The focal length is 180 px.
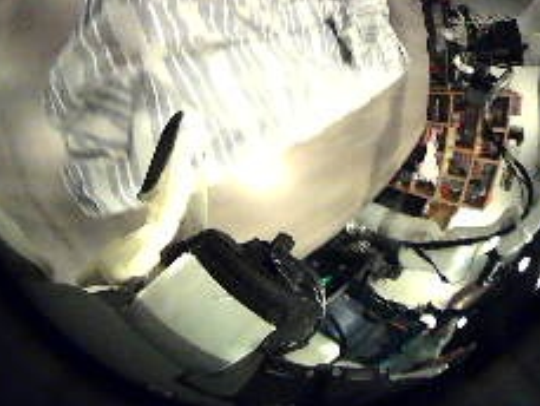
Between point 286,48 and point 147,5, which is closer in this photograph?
point 147,5

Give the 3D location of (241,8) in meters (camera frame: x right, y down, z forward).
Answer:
(-0.039, -0.207, 0.115)

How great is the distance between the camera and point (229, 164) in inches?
8.90

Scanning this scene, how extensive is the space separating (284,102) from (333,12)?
0.16 m

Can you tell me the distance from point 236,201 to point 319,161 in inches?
6.37

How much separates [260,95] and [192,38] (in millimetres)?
107

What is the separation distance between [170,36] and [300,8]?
17.7cm

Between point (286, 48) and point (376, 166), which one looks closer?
point (286, 48)

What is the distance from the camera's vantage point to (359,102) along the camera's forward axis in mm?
292

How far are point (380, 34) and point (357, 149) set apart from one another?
281mm

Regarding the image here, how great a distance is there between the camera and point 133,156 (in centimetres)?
16.9

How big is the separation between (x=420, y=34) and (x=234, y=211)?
979 millimetres

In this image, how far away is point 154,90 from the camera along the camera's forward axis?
138 millimetres

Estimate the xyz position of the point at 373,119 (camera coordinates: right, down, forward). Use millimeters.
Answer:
(258, -175, 368)

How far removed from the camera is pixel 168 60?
0.408 ft

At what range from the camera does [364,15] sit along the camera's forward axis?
15.5 centimetres

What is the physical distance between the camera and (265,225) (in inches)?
13.04

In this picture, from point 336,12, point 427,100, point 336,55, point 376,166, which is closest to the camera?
point 336,12

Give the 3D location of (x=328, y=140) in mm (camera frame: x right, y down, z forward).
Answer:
(109, -107, 311)

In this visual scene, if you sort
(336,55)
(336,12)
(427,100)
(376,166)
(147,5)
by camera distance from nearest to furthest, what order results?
(147,5), (336,12), (336,55), (376,166), (427,100)

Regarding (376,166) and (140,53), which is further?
(376,166)

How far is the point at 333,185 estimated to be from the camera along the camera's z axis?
0.39m

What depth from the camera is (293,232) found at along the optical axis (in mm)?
388
